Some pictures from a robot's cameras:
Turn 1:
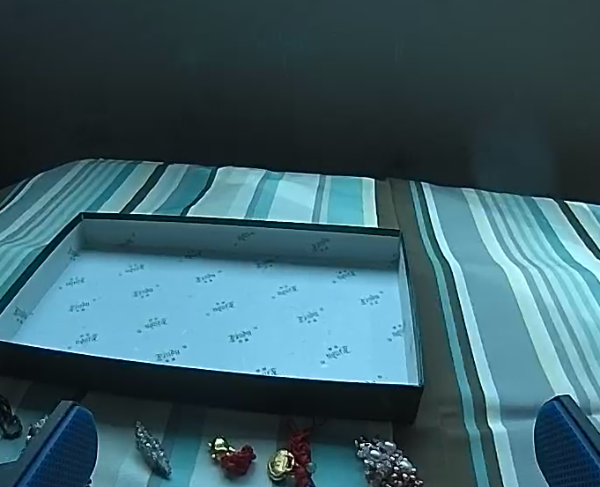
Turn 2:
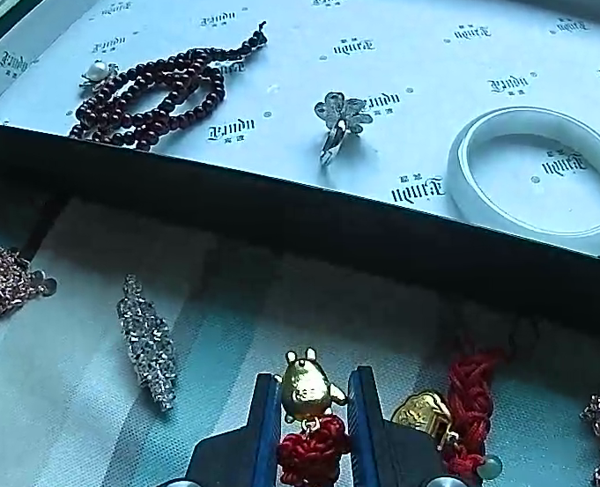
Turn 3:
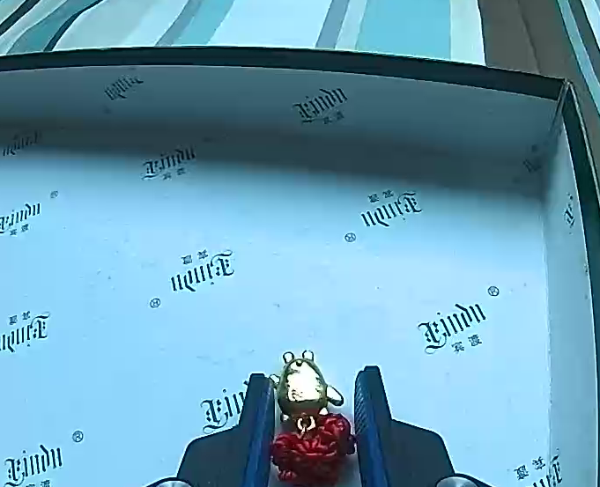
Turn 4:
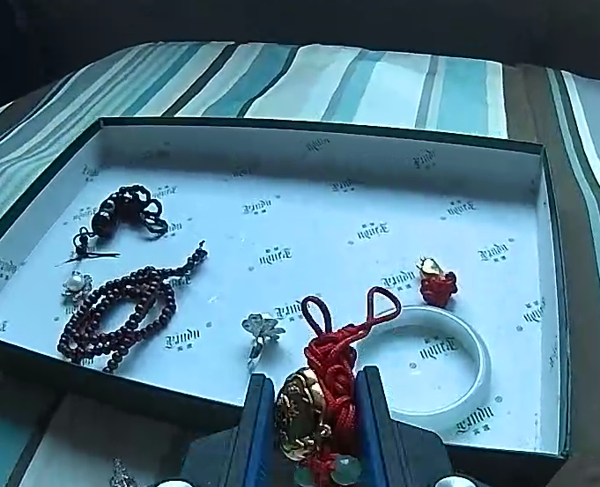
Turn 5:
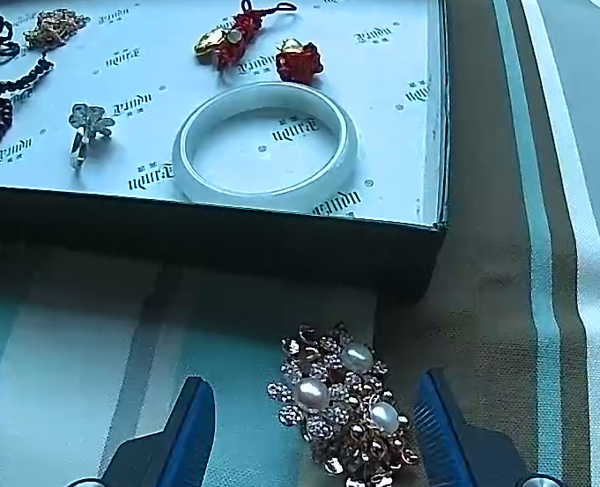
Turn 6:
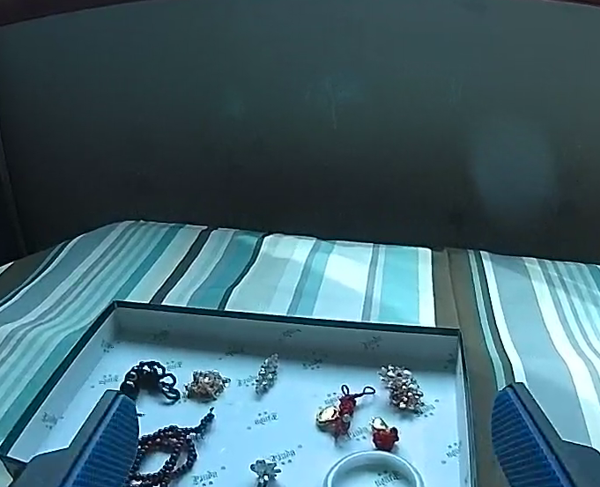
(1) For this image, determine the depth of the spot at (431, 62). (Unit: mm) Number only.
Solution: 796
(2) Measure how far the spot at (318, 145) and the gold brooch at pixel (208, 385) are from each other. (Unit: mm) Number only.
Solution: 555
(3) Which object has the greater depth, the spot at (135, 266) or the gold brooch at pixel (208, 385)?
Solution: spot at (135, 266)
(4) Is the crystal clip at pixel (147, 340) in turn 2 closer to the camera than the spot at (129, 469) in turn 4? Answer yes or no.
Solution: yes
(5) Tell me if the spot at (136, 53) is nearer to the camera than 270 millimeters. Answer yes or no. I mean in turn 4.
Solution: no
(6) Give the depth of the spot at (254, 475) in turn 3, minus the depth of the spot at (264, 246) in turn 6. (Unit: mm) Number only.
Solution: -611
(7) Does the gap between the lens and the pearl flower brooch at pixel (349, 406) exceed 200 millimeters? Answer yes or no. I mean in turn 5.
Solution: no
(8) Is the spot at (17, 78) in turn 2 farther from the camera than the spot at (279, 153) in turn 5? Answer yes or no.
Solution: yes
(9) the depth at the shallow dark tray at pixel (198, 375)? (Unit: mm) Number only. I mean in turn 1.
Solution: 338
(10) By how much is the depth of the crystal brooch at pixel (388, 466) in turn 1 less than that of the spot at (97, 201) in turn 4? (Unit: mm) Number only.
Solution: 78
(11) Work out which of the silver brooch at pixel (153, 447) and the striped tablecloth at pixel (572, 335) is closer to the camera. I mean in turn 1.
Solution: silver brooch
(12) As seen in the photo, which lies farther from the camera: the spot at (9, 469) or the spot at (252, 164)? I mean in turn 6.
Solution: spot at (252, 164)
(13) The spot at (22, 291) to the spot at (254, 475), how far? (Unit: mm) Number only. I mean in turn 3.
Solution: 111
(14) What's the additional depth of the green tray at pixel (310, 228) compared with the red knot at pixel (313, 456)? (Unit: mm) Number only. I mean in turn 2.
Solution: 47
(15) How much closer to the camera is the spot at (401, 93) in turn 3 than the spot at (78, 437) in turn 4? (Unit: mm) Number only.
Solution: 75
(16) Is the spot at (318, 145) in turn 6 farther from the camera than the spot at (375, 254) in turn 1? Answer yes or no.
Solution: yes
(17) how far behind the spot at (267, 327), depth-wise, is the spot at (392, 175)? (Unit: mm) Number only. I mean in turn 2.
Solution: 29
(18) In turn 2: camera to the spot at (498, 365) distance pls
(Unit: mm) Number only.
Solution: 145
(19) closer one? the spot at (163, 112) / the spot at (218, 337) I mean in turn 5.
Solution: spot at (218, 337)
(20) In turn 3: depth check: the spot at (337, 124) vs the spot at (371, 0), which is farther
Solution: spot at (371, 0)
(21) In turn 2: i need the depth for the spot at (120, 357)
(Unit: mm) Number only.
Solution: 159
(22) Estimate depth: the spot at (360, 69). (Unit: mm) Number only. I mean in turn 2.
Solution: 227
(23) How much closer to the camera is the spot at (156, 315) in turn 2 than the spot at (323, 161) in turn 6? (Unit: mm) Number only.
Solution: 747
